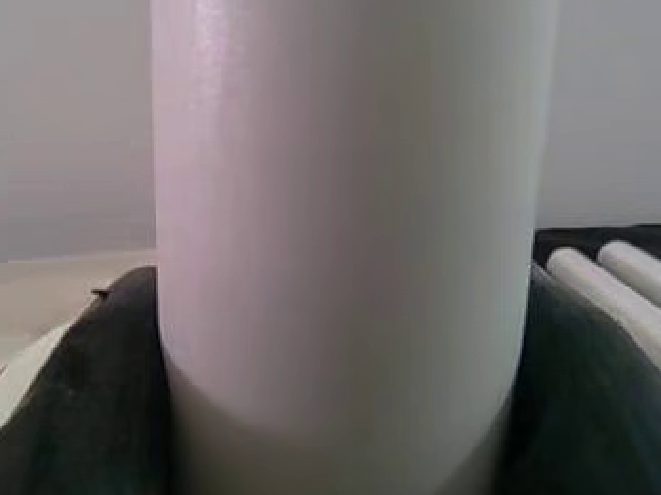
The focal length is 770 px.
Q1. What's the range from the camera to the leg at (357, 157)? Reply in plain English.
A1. The leg at (357, 157) sits 2.3 inches from the camera.

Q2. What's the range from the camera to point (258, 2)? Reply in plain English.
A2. Point (258, 2) sits 2.3 inches from the camera.

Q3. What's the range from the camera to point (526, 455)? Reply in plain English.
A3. Point (526, 455) sits 2.6 inches from the camera.

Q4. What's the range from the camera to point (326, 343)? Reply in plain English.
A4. Point (326, 343) sits 2.4 inches from the camera.

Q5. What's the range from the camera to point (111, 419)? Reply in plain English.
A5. Point (111, 419) sits 2.4 inches from the camera.

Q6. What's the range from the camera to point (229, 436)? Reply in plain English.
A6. Point (229, 436) sits 2.6 inches from the camera.

